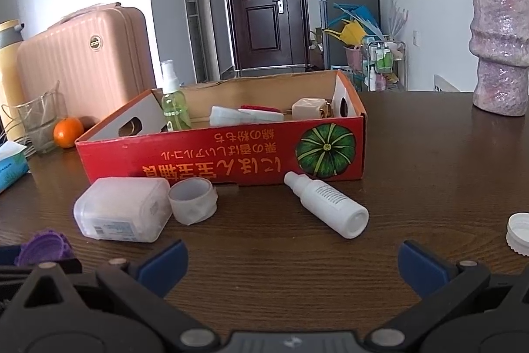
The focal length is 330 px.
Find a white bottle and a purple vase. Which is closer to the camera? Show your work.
White bottle: at (337, 210), depth: about 25.1 cm
Purple vase: at (504, 43), depth: about 41.4 cm
Comparison: 25.1 < 41.4
Answer: white bottle
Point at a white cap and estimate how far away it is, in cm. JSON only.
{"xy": [528, 233], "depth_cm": 20.7}
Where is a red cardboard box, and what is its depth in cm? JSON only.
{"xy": [124, 145], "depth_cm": 31.4}
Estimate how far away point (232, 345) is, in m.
0.053
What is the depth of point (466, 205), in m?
0.277
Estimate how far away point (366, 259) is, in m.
0.233
